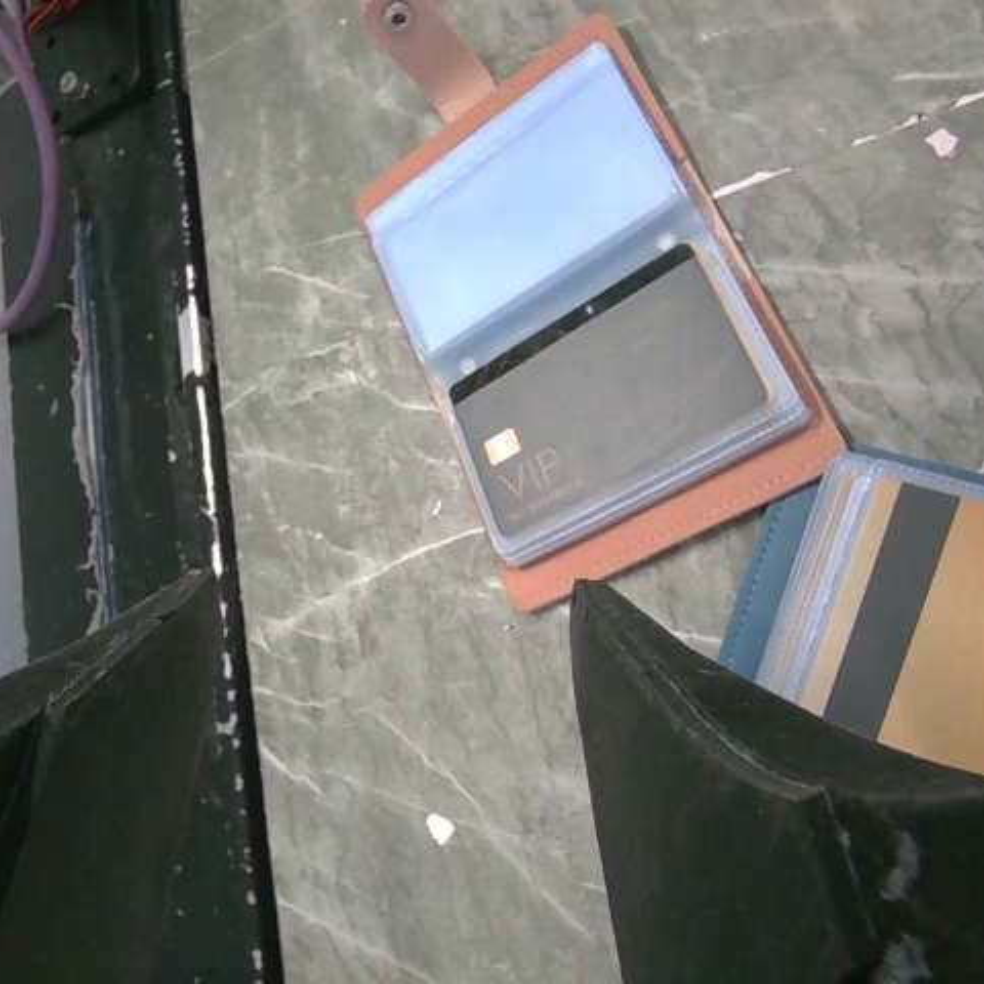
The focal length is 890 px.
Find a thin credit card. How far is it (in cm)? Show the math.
Position in the image: (603, 400)
Edge pixels: (478, 479), (733, 321)
Size in pixels = √((733 - 478)² + (479 - 321)²) = 300 px
Actual size ≈ 8.6 cm
Distance from the camera = focal length · actual size / size in pixels = 890 · 8.6 / 300 = 25.5 cm
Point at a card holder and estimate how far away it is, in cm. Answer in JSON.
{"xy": [538, 203], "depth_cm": 27.5}
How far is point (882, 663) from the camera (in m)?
0.21
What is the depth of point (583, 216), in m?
0.27
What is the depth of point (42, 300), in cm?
40.9
